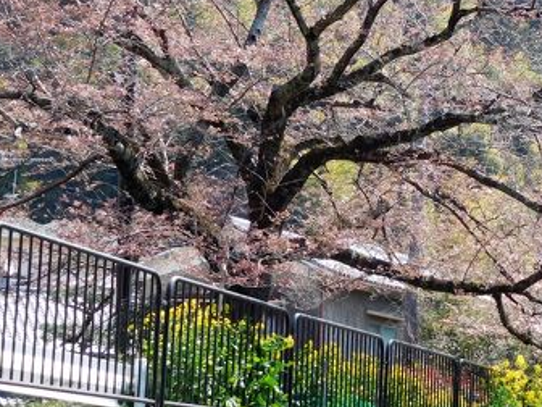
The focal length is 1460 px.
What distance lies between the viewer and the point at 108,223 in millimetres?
18898

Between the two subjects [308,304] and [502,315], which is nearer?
[502,315]

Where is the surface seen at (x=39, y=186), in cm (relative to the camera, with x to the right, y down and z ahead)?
(-313, -23, 2003)

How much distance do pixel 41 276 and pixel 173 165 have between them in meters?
10.6

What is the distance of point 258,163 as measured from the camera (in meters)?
19.1

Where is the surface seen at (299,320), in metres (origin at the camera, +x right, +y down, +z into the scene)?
(0.24, 1.00, 12.49)

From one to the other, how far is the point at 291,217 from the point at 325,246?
170 cm

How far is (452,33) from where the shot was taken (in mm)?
17790

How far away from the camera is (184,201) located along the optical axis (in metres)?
18.7

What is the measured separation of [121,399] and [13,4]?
904 cm

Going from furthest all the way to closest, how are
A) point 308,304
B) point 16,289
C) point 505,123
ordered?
point 308,304 → point 505,123 → point 16,289

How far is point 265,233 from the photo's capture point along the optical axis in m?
18.4

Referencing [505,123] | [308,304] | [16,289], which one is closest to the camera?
[16,289]

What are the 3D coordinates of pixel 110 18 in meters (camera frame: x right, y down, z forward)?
(-1.96, -2.26, 17.96)

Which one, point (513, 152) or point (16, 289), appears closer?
point (16, 289)

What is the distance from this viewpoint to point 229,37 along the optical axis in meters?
20.2

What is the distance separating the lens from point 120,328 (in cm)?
994

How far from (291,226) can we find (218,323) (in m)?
10.6

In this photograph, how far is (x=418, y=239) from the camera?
21.4m

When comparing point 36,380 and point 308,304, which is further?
point 308,304

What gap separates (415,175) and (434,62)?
58.9 inches

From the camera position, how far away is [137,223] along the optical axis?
1845cm

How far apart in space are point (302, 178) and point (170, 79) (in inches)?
83.9
